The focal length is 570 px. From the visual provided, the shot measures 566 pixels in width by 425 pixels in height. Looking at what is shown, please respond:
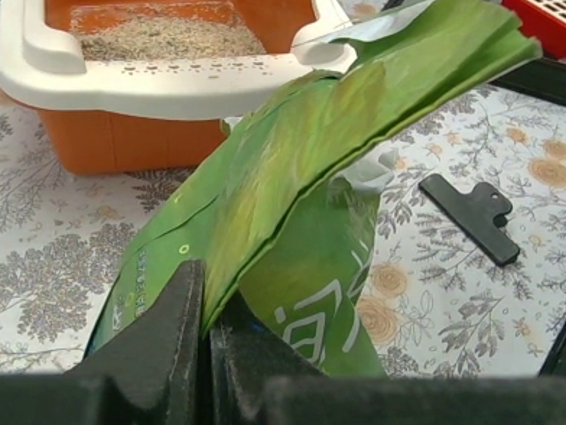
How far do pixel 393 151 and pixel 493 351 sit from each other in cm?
21.2

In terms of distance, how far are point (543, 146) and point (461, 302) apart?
232mm

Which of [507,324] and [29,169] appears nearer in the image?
[507,324]

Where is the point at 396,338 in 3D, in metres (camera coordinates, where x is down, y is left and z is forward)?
(0.088, -0.078, 0.406)

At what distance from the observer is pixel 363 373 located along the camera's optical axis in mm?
220

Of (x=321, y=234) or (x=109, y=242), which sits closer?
(x=321, y=234)

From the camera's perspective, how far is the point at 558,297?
452 mm

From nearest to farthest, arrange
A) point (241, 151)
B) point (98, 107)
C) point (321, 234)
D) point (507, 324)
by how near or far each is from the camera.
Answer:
point (241, 151), point (321, 234), point (98, 107), point (507, 324)

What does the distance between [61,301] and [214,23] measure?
1.347 feet

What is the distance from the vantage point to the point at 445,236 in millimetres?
482

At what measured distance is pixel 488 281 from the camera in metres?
0.453

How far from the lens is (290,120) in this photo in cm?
12.9

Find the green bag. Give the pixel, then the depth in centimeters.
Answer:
[324, 146], 10.9 centimeters

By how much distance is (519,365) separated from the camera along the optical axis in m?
0.405

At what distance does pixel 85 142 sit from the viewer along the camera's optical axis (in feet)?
1.391

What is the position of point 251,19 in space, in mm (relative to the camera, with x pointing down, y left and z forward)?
(-226, 37, 661)

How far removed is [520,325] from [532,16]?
37.9cm

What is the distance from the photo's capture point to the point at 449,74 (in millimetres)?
93
